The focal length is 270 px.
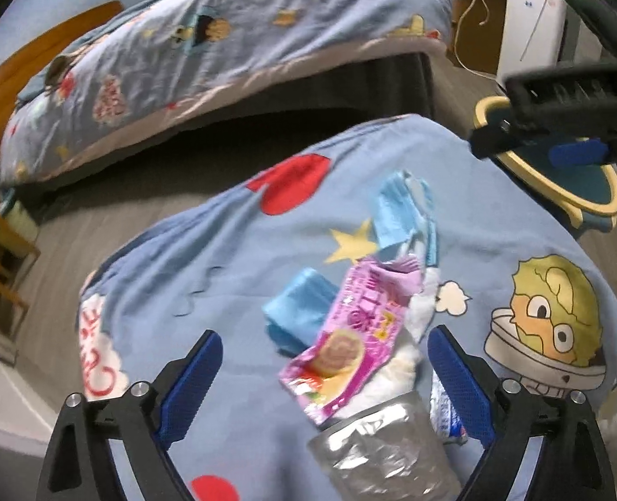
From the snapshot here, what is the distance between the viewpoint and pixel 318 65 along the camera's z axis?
1.251 feet

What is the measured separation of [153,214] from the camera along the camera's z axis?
66.3 centimetres

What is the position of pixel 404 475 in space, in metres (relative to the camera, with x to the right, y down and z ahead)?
(0.051, 0.127, 0.106)

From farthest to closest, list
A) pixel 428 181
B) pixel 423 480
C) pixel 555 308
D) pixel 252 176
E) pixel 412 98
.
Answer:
pixel 252 176
pixel 412 98
pixel 428 181
pixel 555 308
pixel 423 480

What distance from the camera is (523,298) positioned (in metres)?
0.172

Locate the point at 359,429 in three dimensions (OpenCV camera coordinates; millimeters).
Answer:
(26, 98, 123)

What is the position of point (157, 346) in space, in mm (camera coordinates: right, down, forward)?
(-134, 82, 199)

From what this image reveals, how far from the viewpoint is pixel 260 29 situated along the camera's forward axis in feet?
1.257

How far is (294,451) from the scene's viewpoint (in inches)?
5.72

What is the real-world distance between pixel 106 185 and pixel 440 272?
1.140 meters

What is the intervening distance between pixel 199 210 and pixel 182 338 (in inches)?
5.33

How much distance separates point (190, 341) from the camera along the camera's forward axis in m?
0.200

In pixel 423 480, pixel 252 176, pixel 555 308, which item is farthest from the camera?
pixel 252 176

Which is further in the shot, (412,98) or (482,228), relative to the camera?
(412,98)

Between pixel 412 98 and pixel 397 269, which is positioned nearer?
pixel 397 269

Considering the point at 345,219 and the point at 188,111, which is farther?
the point at 188,111

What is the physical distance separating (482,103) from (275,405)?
17.56 inches

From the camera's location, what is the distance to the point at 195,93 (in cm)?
48.4

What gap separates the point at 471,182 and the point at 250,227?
0.234 m

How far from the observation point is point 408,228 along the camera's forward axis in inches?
7.70

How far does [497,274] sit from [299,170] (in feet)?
0.712

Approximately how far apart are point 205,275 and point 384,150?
0.762ft

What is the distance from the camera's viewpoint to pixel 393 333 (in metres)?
0.142
